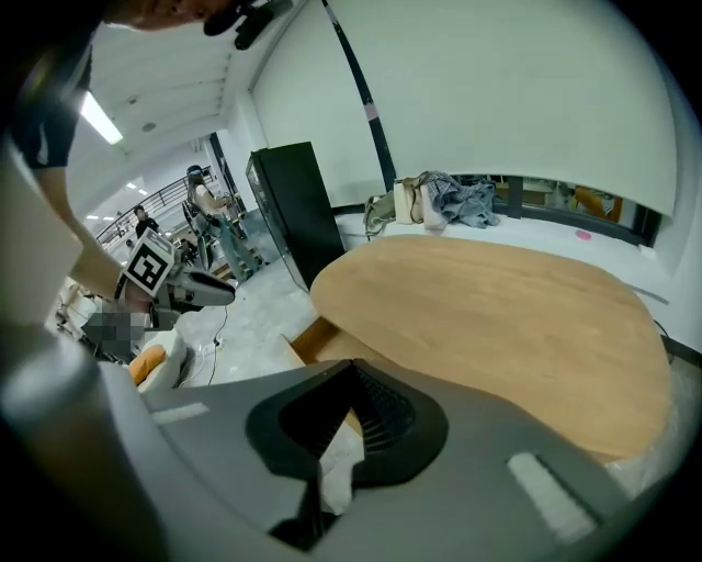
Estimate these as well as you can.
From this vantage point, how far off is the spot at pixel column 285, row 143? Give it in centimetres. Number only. 154.5
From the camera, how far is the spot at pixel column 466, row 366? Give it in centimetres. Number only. 19.7
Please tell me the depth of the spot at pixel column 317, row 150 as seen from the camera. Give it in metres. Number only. 1.324
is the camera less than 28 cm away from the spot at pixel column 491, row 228 No
